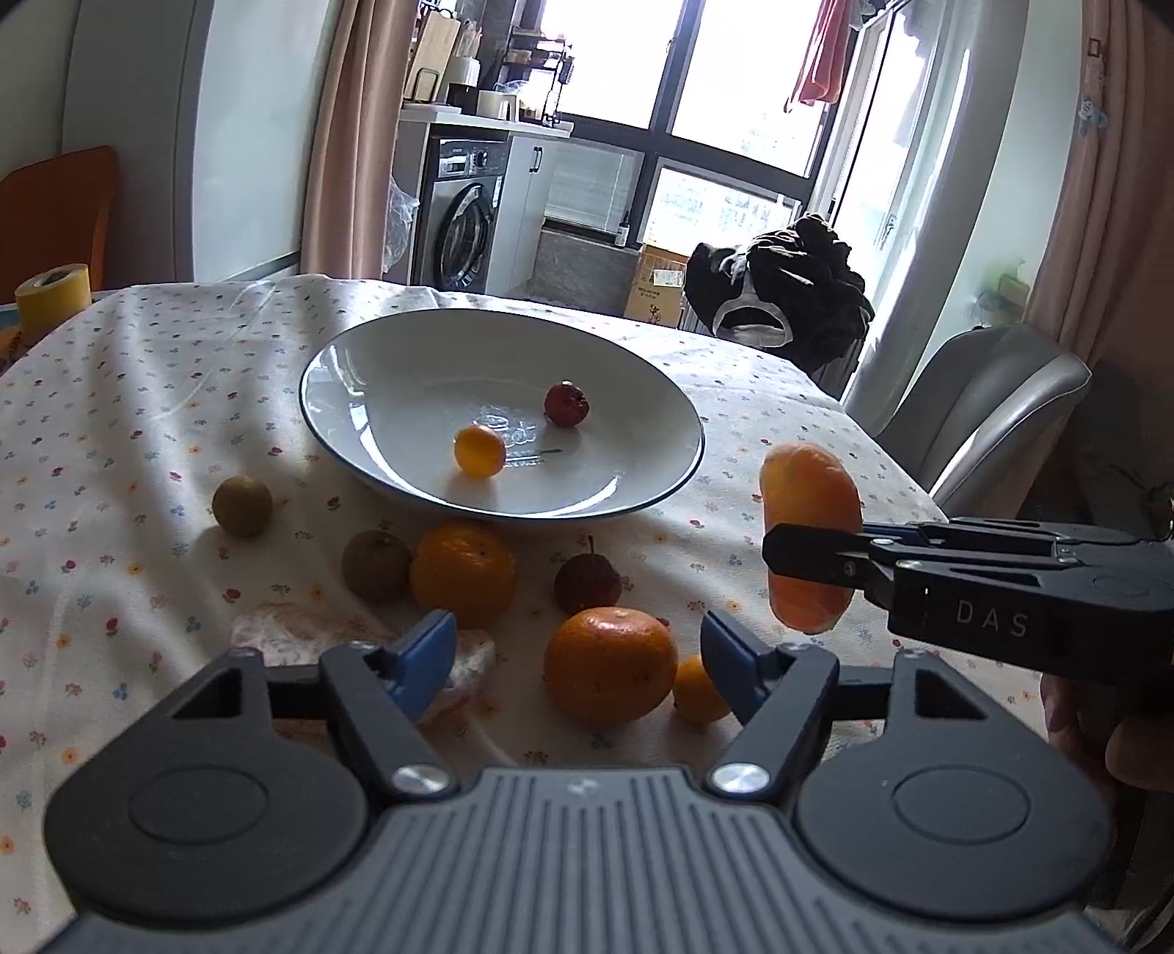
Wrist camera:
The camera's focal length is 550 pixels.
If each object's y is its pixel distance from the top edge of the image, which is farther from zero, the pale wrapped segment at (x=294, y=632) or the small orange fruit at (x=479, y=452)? the pale wrapped segment
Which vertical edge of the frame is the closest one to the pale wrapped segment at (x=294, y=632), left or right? left
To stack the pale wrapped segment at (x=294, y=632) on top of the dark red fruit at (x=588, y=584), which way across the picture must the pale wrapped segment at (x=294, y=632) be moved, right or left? right
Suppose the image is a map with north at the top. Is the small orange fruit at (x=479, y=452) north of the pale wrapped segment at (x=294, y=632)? yes
